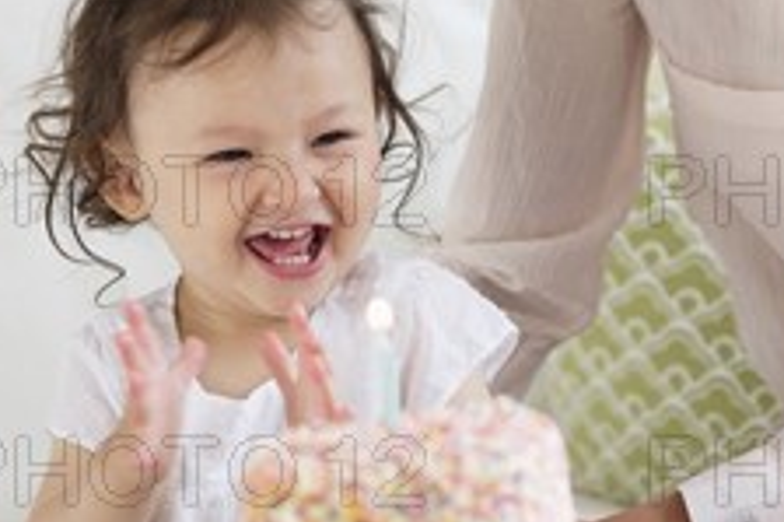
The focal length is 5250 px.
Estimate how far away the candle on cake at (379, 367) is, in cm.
240.9
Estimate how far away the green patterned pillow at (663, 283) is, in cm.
349.2
